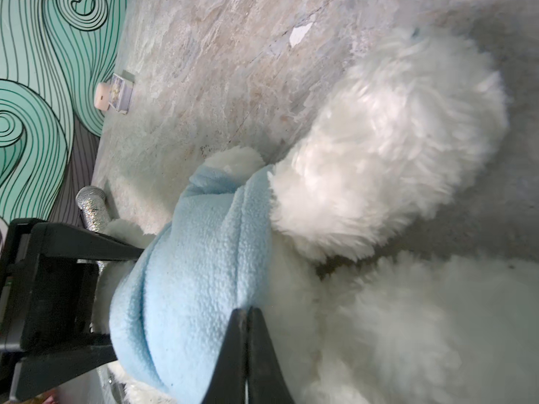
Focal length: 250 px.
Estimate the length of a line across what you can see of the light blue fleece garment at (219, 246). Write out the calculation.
Real size ~ 13.2 cm
Endpoints: (137, 379), (269, 167)
Size in the image = sqrt((269 - 137)**2 + (379 - 167)**2) = 250 px
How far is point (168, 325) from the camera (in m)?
0.114
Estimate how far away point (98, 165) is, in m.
0.604
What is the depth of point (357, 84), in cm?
9.1
